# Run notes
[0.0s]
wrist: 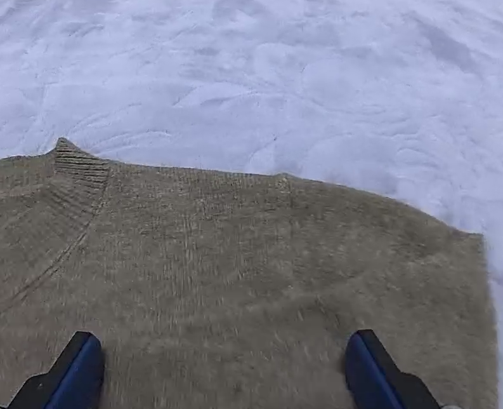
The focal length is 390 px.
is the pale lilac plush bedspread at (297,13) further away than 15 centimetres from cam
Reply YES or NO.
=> YES
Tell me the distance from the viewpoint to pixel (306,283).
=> 12.8 centimetres
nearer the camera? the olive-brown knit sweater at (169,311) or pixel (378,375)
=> pixel (378,375)
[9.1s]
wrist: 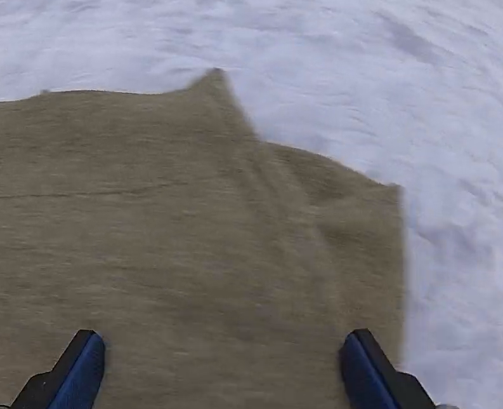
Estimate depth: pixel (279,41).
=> 24.2 centimetres
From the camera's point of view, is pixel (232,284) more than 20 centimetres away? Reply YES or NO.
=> NO
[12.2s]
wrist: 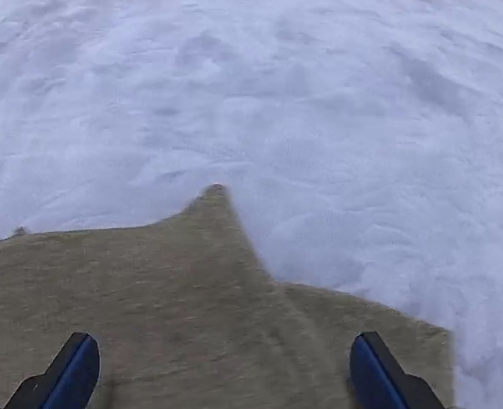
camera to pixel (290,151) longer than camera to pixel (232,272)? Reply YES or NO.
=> YES
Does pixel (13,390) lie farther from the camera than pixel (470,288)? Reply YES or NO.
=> NO
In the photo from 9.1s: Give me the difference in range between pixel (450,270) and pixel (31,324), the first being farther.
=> 3.6 centimetres
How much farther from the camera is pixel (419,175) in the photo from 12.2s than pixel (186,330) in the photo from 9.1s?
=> 6.5 centimetres
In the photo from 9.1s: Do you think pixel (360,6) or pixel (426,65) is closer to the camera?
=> pixel (426,65)
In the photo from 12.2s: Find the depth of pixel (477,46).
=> 25.8 centimetres
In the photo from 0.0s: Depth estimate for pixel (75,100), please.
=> 19.2 centimetres
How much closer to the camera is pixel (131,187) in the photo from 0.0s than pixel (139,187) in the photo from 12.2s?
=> 2.8 centimetres
